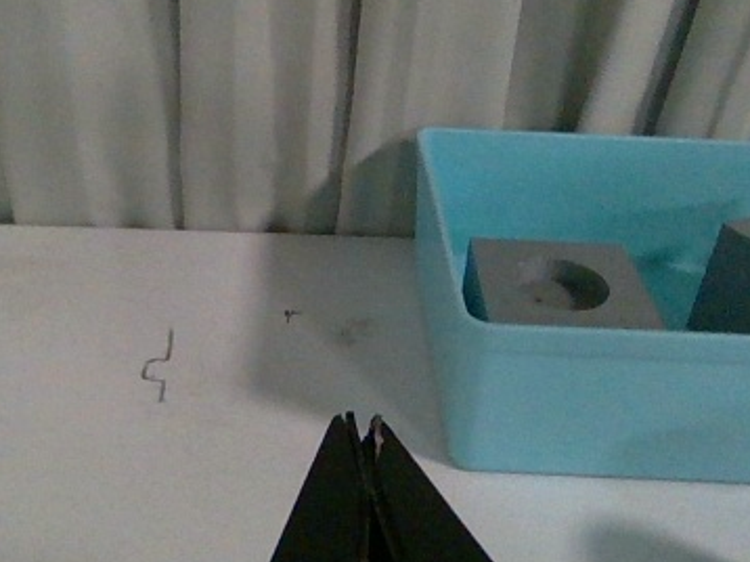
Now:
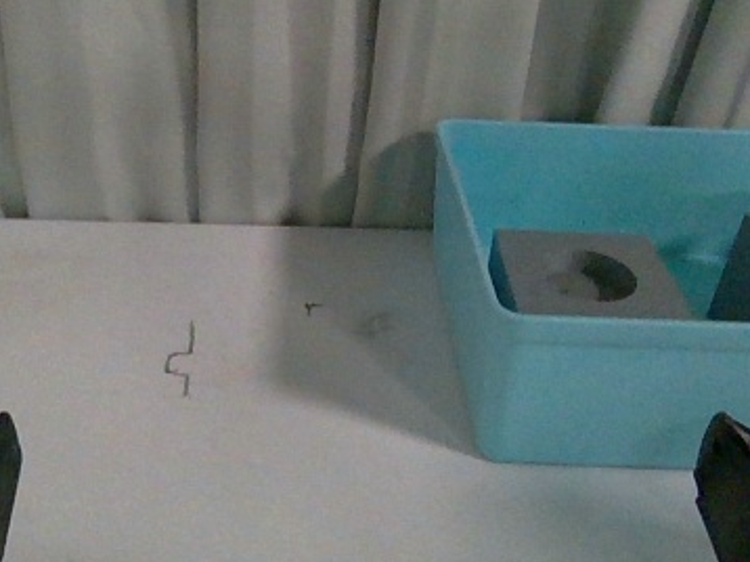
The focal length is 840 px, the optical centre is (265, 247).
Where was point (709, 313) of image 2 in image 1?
[687, 323]
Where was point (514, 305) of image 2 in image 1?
[485, 313]
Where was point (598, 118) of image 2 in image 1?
[580, 126]
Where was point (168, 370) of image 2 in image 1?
[145, 376]
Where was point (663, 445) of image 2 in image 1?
[638, 455]
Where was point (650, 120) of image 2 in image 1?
[632, 128]
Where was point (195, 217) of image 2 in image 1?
[179, 223]
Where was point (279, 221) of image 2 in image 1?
[263, 228]
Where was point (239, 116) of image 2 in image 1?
[222, 123]
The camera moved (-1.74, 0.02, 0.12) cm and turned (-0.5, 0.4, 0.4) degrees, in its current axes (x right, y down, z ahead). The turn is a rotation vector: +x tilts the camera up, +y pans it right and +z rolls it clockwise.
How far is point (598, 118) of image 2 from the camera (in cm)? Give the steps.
Match in image 1: (580, 126)
Lens distortion: small
Corrected for the turn = (580, 126) rotated by (0.5, -0.4, -0.4) degrees = (573, 117)
Shift in x = 573 - 598 = -25 px
Pixels from centre = 573 - 265 = 308 px
Depth = (focal length * move right - pixels from centre * move ahead) / shift = (840 * (-1.74) - 308 * 0.12) / (-25) = (-1461.6 - 36.96) / (-25) = -1498.56 / (-25) = 59.9 cm
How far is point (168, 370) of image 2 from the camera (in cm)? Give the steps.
Match in image 1: (145, 376)
Lens distortion: small
Corrected for the turn = (145, 376) rotated by (0.5, -0.4, -0.4) degrees = (140, 369)
Shift in x = 140 - 168 = -28 px
Pixels from centre = 140 - 265 = -125 px
Depth = (focal length * move right - pixels from centre * move ahead) / shift = (840 * (-1.74) - (-125) * 0.12) / (-28) = (-1461.6 - (-15)) / (-28) = -1446.6 / (-28) = 51.7 cm
